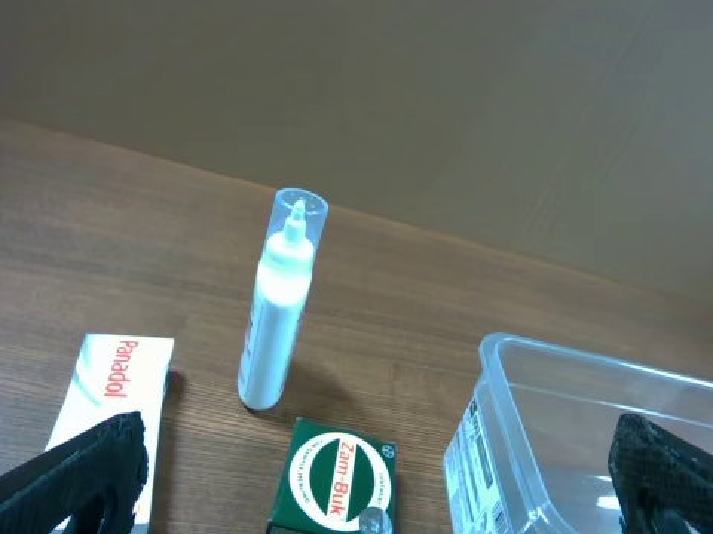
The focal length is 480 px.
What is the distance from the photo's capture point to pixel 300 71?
0.540m

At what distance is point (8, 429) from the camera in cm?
25.8

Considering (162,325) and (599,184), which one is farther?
(599,184)

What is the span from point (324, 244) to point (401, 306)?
0.391 ft

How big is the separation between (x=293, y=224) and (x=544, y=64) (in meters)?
0.416

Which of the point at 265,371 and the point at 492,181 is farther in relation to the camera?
the point at 492,181

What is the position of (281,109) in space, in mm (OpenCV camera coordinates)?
(-86, -183, 563)

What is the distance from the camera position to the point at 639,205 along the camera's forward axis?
24.12 inches

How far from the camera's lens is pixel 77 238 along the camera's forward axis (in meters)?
0.415

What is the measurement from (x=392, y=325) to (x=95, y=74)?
0.435m

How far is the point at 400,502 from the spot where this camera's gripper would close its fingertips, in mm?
215

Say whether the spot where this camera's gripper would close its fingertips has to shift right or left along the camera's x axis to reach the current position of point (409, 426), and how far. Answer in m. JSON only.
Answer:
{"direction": "right", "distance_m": 0.033}

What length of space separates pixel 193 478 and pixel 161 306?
0.151 m

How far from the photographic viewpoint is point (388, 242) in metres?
0.571

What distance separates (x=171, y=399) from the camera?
0.301 m

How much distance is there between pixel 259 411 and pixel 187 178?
34.9cm

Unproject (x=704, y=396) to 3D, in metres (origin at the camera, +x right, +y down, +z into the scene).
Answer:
(0.223, 0.083, 0.294)

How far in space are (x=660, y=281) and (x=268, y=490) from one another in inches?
25.37

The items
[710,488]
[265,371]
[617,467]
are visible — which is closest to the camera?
[710,488]

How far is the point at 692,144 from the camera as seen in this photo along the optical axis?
56.8 cm

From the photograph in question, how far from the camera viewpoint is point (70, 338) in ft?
1.052

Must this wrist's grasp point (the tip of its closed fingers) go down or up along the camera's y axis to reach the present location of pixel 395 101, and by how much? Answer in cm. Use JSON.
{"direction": "up", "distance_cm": 22.5}

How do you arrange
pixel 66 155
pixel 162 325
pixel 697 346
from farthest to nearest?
pixel 697 346 → pixel 66 155 → pixel 162 325

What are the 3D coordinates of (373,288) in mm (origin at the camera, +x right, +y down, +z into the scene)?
(18, 21, 478)

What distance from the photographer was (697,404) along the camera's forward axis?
29.8cm

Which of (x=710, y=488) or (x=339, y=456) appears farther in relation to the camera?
(x=339, y=456)

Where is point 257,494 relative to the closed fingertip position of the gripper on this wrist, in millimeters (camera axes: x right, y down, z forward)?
(-57, 89, 168)
